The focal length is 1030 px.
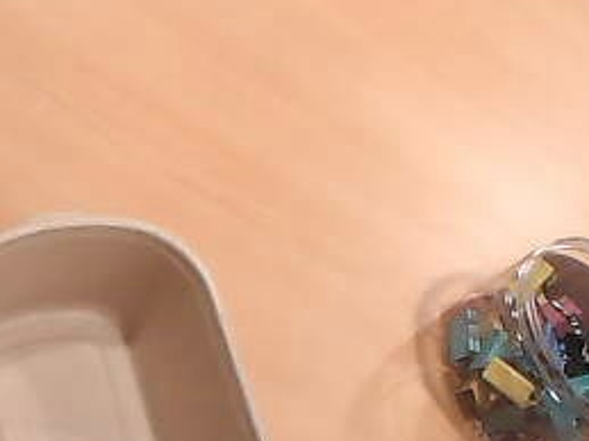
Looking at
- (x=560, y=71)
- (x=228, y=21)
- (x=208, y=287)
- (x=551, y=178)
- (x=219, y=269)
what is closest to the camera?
(x=208, y=287)

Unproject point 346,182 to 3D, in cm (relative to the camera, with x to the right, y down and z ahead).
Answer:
(2.8, -2.0, 55.2)

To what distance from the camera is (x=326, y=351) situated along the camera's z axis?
0.496m

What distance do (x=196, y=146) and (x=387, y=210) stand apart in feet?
0.369

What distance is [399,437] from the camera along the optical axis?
1.620 ft

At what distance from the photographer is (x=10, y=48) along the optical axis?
1.600 ft

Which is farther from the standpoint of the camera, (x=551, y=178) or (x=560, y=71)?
(x=560, y=71)

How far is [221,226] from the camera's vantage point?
19.66 inches

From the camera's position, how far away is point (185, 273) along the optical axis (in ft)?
1.380

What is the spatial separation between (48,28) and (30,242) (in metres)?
0.154

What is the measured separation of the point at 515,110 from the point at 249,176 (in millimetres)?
214

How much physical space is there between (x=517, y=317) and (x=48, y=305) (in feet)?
0.722

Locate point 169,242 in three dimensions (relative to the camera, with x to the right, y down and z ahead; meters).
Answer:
(-0.050, 0.009, 0.419)

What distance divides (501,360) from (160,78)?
22.0 cm

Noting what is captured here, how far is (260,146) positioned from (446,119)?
0.452 ft

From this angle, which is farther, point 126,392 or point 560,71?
point 560,71

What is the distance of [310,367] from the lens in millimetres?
488

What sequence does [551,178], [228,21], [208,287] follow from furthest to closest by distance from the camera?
1. [551,178]
2. [228,21]
3. [208,287]

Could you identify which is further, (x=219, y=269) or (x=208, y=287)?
(x=219, y=269)

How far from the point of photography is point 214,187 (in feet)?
1.667

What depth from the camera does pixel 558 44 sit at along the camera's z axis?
70.9 centimetres

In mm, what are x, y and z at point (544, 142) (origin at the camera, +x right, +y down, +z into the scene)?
(159, -50, 650)

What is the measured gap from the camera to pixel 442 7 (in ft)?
2.180
